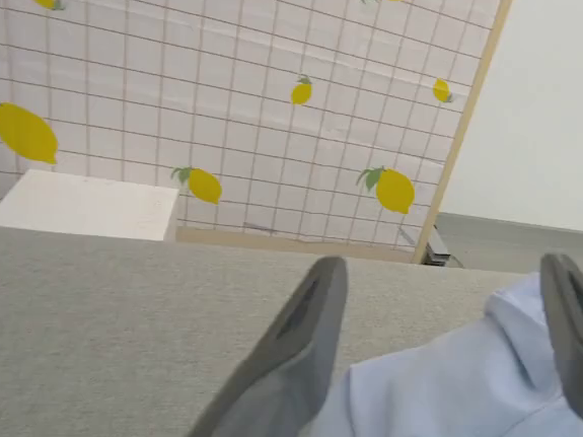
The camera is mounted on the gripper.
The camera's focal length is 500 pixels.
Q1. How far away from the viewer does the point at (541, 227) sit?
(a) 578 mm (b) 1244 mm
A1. (b)

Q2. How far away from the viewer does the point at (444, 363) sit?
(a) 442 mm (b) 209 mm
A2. (b)

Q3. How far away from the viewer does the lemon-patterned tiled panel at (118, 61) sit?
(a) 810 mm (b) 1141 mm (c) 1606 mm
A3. (a)

